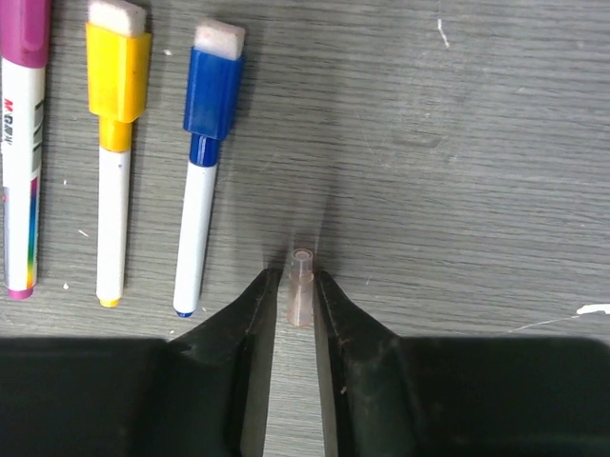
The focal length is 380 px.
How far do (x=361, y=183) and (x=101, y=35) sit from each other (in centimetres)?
8.6

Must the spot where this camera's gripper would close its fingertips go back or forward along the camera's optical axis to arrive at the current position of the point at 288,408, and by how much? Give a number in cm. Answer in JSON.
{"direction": "forward", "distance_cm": 5.1}

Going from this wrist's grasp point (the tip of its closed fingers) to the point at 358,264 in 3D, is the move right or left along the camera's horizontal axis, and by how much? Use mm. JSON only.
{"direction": "right", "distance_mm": 25}

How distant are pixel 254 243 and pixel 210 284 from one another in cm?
2.9

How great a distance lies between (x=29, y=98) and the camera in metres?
0.110

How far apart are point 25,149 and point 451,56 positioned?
0.133 m

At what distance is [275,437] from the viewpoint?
0.217 m

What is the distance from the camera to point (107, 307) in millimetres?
167

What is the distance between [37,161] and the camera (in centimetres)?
12.4

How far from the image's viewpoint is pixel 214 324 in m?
0.089

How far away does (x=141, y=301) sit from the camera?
0.536 feet

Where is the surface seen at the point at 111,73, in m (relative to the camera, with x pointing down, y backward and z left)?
(-0.043, -0.101, 0.051)

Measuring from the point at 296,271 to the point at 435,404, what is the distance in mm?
118

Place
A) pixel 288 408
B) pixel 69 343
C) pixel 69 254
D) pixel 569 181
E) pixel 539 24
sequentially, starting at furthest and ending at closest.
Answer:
pixel 288 408, pixel 69 254, pixel 569 181, pixel 539 24, pixel 69 343

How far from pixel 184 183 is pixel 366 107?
0.217 ft

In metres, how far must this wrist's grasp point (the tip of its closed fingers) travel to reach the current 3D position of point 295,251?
0.012

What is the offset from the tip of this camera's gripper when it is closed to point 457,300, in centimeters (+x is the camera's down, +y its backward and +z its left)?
(1.0, -0.2, -6.6)

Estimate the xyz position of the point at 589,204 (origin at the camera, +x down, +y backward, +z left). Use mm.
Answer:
(-10, -125, -98)

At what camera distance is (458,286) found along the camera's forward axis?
0.147 m

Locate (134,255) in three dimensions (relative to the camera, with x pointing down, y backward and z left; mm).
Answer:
(9, -150, 66)

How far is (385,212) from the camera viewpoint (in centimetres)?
13.2

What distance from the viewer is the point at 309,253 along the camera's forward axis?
0.144 m

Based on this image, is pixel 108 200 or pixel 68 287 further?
pixel 68 287

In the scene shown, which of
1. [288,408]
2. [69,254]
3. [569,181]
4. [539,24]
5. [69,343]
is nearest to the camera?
[69,343]

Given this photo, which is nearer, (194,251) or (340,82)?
(340,82)

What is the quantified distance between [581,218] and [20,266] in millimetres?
208

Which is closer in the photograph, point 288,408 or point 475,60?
point 475,60
